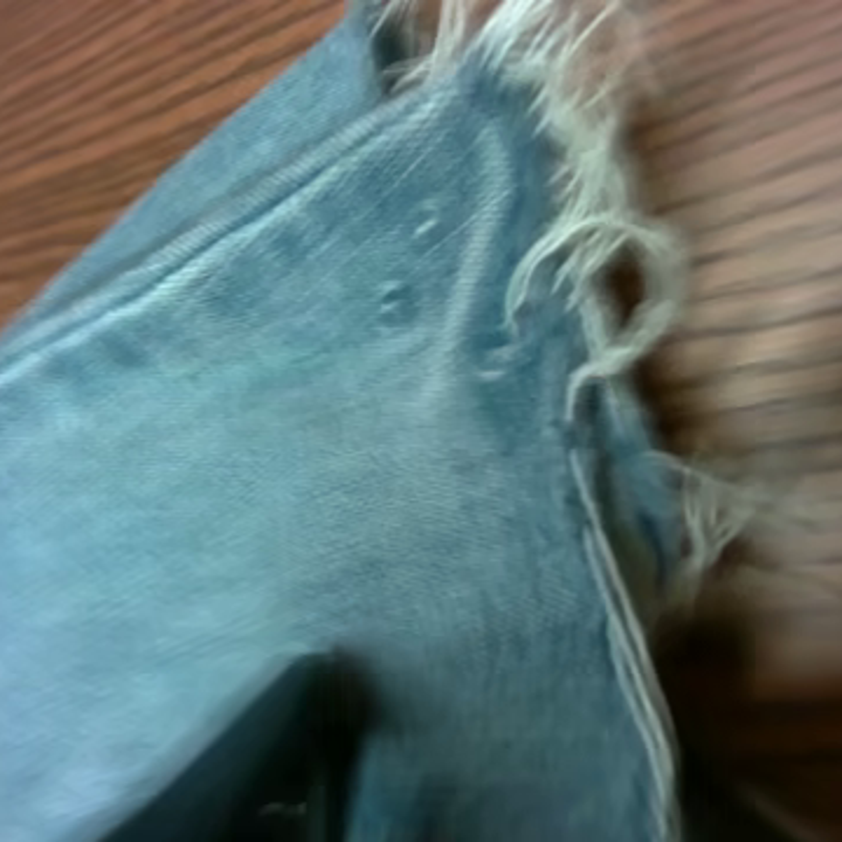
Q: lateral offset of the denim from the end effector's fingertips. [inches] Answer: 1.2 inches left
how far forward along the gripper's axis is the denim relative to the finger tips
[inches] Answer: 1.5 inches
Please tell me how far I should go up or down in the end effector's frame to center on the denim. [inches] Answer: 0.5 inches up
